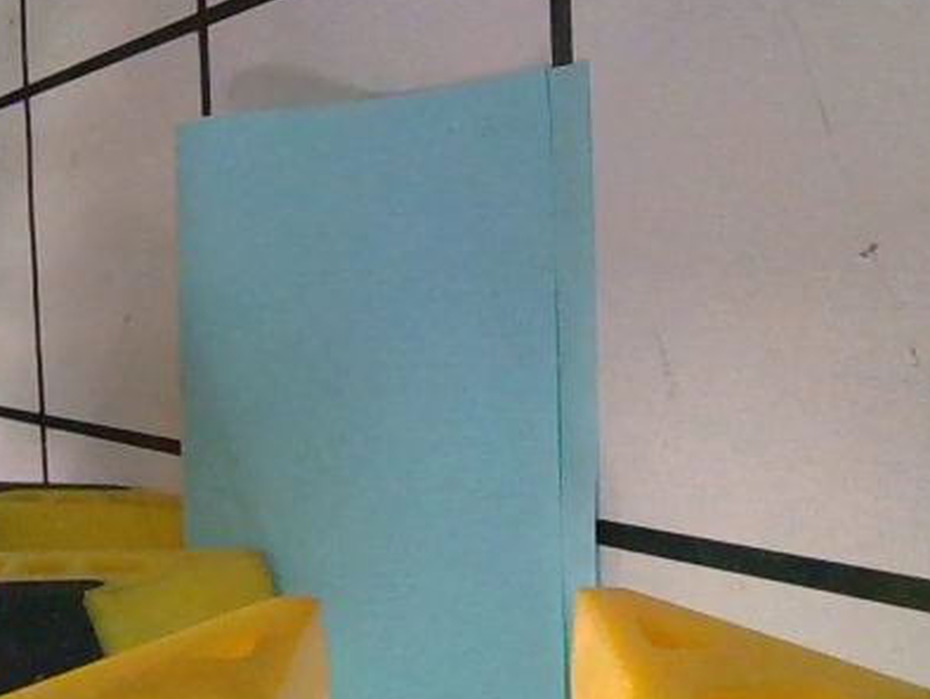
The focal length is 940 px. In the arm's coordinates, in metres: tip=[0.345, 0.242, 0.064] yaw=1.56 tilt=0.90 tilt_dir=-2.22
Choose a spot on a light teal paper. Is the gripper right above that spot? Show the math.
Light teal paper: pixel (385, 253)
Where the gripper would land: (706, 547)
Error right in the picture ≈ -0.056 m
Error up in the picture ≈ 0.044 m
Picture right, in the arm's axes = (cos(yaw), sin(yaw)) = (cos(1.56), sin(1.56)) = (0.011, 1.000)
Picture up, in the arm's axes = (-sin(yaw), cos(yaw)) = (-1.000, 0.011)
Move = error right · picture right + error up · picture up = -0.056 · (0.011, 1.000) + 0.044 · (-1.000, 0.011) = (-0.045, -0.056) m
Target = tip + move = (0.345, 0.242) + (-0.045, -0.056) = (0.300, 0.186) m
Length of the move = √((-0.045)² + (-0.056)²) = 0.072 m
Lined up (within 0.02 m)? 0.072 ≥ 0.02, so no
